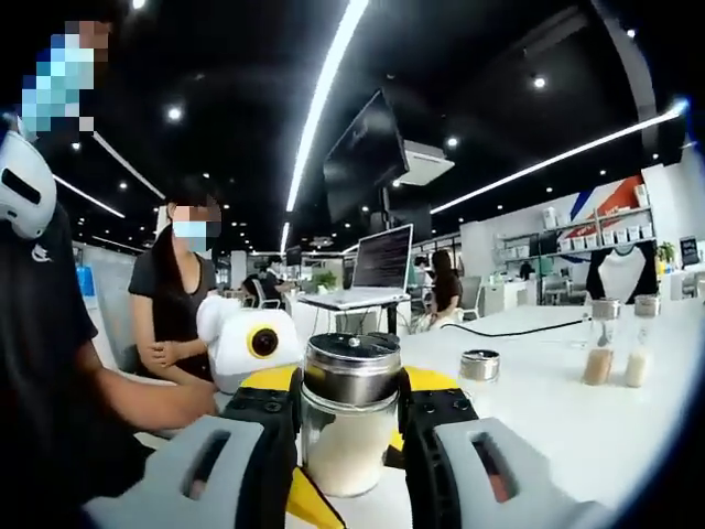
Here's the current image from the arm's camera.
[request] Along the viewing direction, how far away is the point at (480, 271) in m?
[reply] 5.00 meters
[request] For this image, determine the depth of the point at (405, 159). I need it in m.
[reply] 0.62 meters
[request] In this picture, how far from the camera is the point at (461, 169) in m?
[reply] 3.64 meters
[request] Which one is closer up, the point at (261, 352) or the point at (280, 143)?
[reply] the point at (261, 352)
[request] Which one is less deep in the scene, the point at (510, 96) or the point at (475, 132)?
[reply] the point at (510, 96)
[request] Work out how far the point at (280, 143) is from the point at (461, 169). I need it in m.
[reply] 3.12 meters
